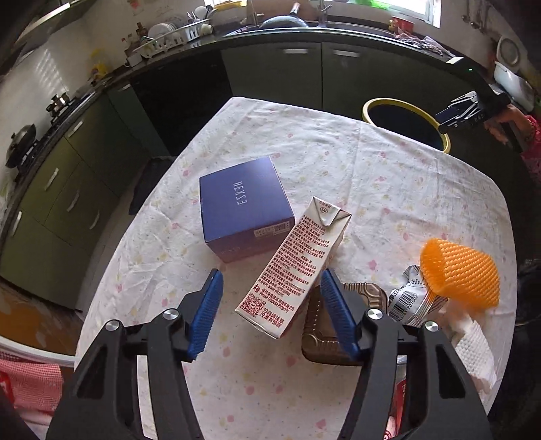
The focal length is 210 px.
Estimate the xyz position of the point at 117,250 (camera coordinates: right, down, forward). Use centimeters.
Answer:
(-20.5, 3.7, 22.8)

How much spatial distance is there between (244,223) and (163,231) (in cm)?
12.4

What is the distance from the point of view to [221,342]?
173 mm

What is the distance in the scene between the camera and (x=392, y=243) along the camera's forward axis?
0.649 ft

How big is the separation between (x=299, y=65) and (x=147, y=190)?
1.250 metres

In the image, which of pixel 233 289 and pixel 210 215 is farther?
pixel 233 289

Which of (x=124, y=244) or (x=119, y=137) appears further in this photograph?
(x=119, y=137)

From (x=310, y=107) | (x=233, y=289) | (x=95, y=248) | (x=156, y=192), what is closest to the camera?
(x=233, y=289)

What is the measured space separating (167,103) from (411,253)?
1233mm

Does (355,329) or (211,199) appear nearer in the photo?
(355,329)

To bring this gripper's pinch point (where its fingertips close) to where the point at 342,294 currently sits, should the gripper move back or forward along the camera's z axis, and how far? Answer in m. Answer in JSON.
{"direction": "back", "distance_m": 0.041}

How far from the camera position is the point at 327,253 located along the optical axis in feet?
0.493

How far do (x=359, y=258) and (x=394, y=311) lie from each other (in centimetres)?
7.0

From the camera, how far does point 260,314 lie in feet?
0.441

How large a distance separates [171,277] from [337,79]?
0.845 metres

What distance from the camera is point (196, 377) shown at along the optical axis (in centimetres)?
15.6

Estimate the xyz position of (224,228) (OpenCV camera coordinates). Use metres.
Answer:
(-0.037, 0.004, 0.171)

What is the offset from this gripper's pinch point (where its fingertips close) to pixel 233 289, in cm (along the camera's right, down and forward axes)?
(-3.5, 3.1, 6.9)

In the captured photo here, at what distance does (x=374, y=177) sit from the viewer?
0.243 meters

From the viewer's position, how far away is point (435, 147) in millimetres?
381

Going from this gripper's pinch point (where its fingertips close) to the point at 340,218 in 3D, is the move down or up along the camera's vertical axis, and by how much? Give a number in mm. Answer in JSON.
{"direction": "up", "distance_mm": 39}

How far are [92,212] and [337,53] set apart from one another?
1563 millimetres

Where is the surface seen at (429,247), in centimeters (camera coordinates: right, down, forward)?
(14.2, 2.1, 14.2)

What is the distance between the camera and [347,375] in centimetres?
14.2

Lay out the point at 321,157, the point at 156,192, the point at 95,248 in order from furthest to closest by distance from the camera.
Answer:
the point at 95,248, the point at 321,157, the point at 156,192

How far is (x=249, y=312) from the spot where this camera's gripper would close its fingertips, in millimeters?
31

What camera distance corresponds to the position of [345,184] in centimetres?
24.2
